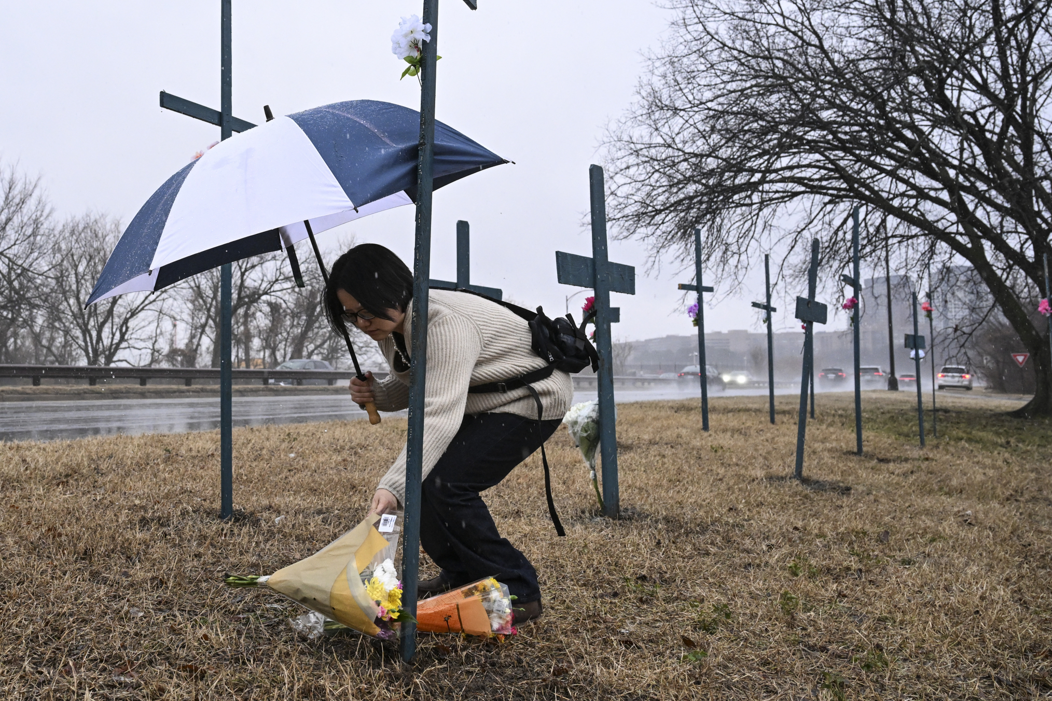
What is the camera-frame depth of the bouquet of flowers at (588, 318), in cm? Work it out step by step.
Opposite edges: (591, 296), (589, 341)
Actual size across the view ≈ 31.3 cm
Size in pixels = √((591 - 589)² + (341 - 296)²) = 45 px
Focal length ≈ 800 px
Distance from the camera = focal length × actual size / size in pixels = 800 × 31.3 / 45 = 556.4 cm
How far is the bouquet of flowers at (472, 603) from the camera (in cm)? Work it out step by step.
Opposite edges: (416, 613), (511, 605)
Actual size across the view ≈ 33.6 cm
Size in pixels = √((511 - 416)² + (613 - 605)²) = 95 px
Distance from the camera = focal length × actual size / size in pixels = 800 × 33.6 / 95 = 282.9 cm
